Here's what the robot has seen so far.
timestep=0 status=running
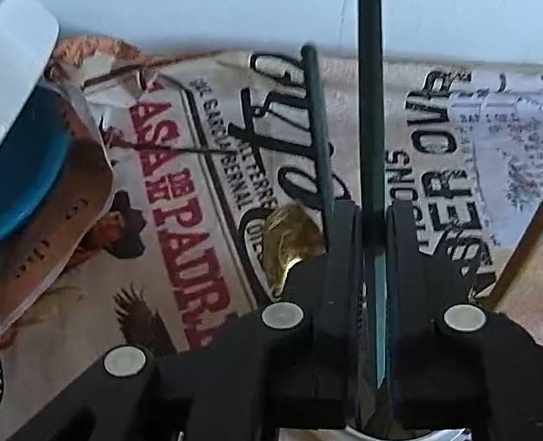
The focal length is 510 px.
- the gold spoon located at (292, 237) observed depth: 21.0 cm.
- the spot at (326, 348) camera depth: 8.2 cm.
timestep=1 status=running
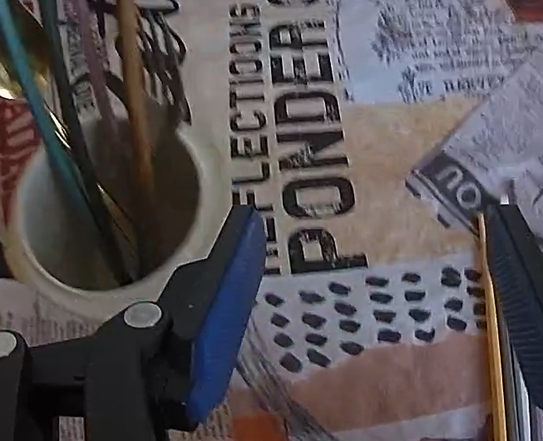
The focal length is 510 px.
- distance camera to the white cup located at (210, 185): 19.7 cm.
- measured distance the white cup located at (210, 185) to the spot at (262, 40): 19.1 cm.
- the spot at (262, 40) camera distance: 34.9 cm.
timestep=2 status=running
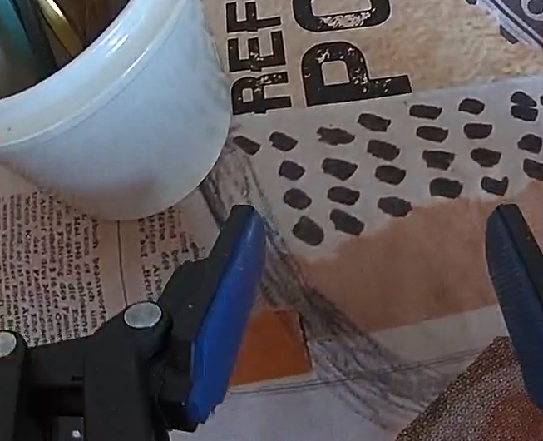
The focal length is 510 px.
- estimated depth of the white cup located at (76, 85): 9.9 cm.
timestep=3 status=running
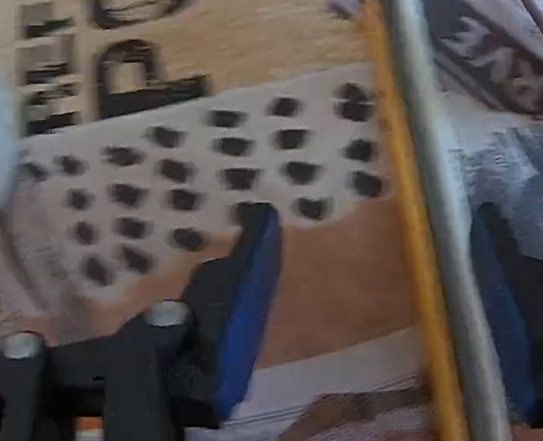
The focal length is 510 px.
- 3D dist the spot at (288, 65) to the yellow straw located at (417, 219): 6.4 cm.
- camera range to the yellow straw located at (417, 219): 15.1 cm.
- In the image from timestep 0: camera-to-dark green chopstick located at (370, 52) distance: 12.6 cm.
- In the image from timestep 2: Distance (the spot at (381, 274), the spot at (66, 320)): 11.8 cm.
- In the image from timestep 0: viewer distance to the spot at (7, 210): 31.7 cm.
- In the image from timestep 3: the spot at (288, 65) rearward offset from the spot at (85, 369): 7.8 cm.
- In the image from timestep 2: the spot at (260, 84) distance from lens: 19.6 cm.
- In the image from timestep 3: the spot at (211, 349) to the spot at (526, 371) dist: 5.0 cm.
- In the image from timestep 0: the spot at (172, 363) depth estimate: 8.2 cm.
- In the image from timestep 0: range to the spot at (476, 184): 40.3 cm.
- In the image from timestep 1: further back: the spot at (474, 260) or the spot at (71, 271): The spot at (474, 260).
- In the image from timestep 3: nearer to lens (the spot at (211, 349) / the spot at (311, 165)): The spot at (211, 349).
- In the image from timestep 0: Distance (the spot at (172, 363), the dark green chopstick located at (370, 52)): 9.1 cm.
